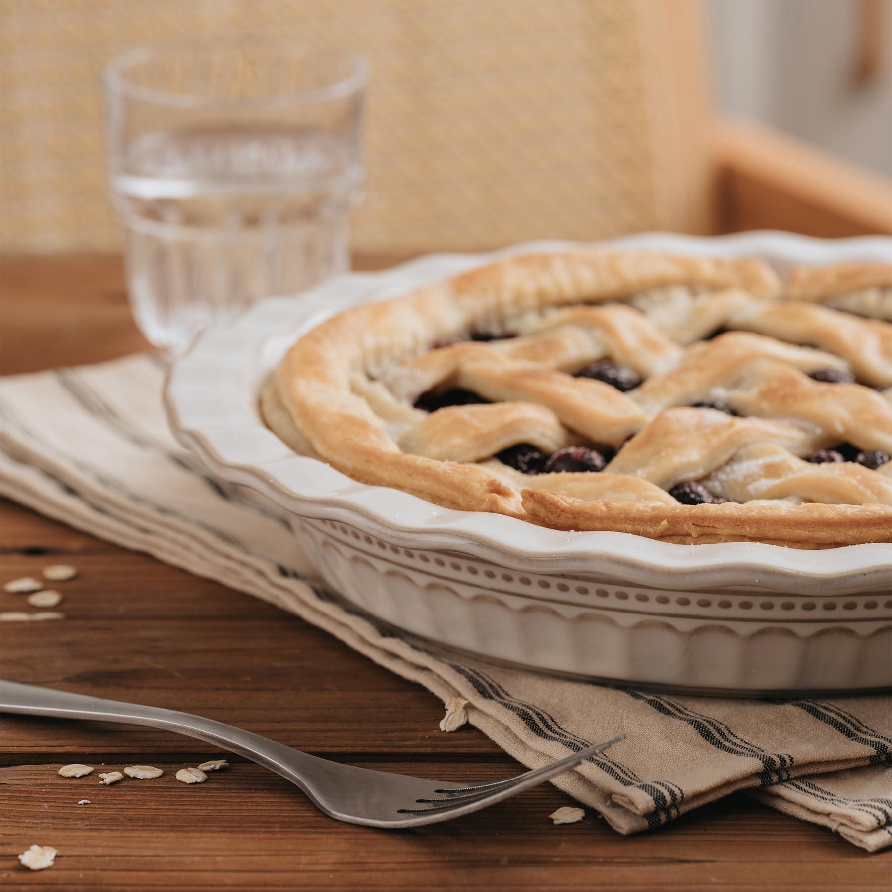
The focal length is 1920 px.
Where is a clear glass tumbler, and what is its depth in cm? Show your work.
Position in the image: (231, 177)
Opposite edges: (164, 345), (282, 45)
Span in pixels = √((282 - 164)² + (345 - 45)²) = 322 px
Real span ≈ 10.9 cm
Distance from the camera = focal length × real span / span in pixels = 1920 × 10.9 / 322 = 65.0 cm
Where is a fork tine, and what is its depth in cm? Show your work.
Position in the image: (512, 782)
Opposite edges: (403, 812), (624, 738)
Span in pixels = √((624 - 403)² + (812 - 738)²) = 233 px
Real span ≈ 4.6 cm
Distance from the camera = focal length × real span / span in pixels = 1920 × 4.6 / 233 = 37.9 cm
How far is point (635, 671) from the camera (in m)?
0.42
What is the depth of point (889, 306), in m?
0.56
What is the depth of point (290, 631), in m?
0.46
